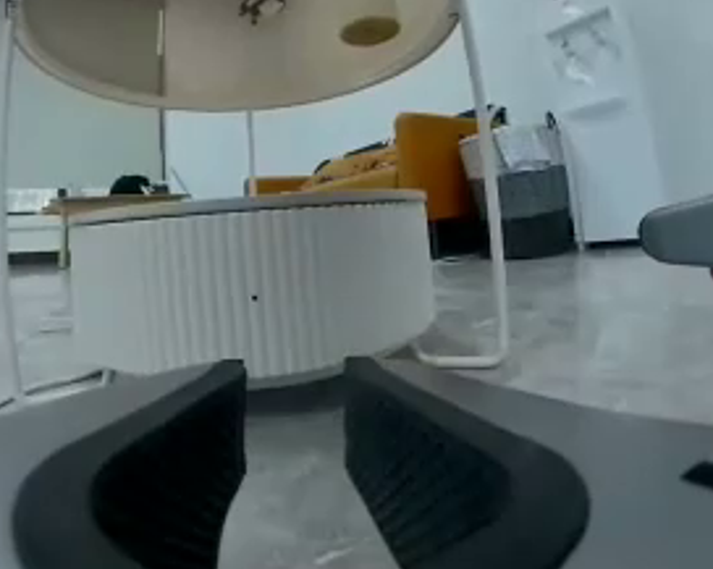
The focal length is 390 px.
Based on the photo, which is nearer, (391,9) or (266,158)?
(391,9)

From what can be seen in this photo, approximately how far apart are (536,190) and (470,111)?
858 mm

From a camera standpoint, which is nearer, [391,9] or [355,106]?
[391,9]

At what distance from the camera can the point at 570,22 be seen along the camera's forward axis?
3.549ft

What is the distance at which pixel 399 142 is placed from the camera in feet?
4.492

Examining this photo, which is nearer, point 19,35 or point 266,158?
point 19,35

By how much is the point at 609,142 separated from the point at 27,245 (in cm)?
355.8

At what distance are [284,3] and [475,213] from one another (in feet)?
4.117

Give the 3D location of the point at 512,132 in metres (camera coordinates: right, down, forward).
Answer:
(0.490, -0.438, 1.131)

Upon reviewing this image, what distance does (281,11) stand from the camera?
411 mm

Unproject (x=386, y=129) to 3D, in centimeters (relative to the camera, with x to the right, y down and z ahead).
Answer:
(20.7, -94.4, 234.0)

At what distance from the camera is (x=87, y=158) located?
277.7 cm

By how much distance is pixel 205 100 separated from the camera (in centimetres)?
62.1

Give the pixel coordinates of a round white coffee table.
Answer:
(252, 281)

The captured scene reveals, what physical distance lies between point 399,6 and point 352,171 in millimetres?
1785

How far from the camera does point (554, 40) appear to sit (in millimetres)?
1150

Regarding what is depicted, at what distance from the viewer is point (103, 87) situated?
48.1cm

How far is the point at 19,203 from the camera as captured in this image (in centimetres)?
252.1
